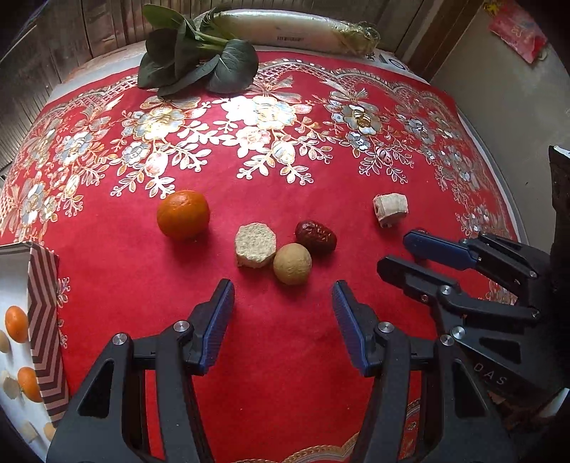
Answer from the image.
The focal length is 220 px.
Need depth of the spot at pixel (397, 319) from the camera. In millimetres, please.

143

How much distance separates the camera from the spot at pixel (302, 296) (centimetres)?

13.8

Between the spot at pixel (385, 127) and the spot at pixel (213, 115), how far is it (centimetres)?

19.4

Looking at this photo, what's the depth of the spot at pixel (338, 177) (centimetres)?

17.9

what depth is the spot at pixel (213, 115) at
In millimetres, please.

180

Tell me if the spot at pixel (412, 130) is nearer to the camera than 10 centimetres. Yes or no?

no

